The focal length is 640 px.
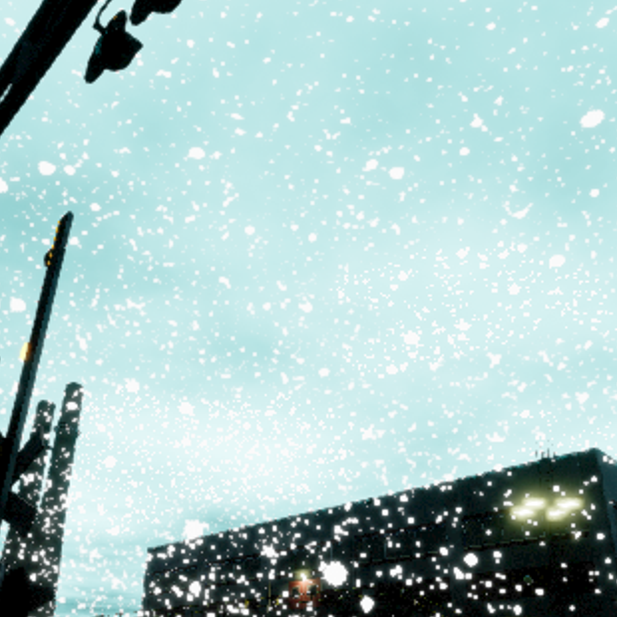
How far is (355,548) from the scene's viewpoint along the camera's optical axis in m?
40.1

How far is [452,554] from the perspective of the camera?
115 ft

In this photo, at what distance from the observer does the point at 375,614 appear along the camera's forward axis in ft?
120

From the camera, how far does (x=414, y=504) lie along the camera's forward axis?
38.5 m

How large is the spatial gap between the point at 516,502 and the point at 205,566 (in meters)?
27.4

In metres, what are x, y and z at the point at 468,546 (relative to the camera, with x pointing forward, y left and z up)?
(34.97, -9.13, -13.78)

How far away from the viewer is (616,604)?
93.1 feet

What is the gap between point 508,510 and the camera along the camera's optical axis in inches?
1348

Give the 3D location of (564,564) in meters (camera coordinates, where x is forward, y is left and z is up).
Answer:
(29.21, -12.14, -12.33)

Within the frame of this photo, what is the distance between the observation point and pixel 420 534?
3742 centimetres

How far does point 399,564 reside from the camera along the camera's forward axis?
3736 cm

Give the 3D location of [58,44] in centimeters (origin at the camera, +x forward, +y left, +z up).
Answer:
(583, 216, 218)

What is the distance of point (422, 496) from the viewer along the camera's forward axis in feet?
126
